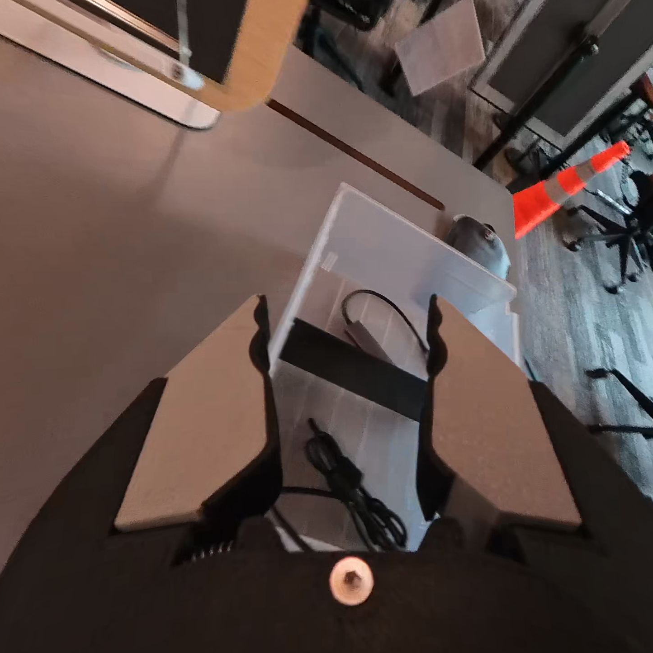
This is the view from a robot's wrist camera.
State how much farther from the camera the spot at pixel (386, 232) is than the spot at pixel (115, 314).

2.0 inches.

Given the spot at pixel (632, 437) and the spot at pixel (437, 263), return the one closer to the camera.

The spot at pixel (437, 263).

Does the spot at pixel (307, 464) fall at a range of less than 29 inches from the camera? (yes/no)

Yes.

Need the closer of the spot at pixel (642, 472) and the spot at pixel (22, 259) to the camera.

The spot at pixel (22, 259).

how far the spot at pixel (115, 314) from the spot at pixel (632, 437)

89.8 inches.

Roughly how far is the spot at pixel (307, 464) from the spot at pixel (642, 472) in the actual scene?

82.2 inches.

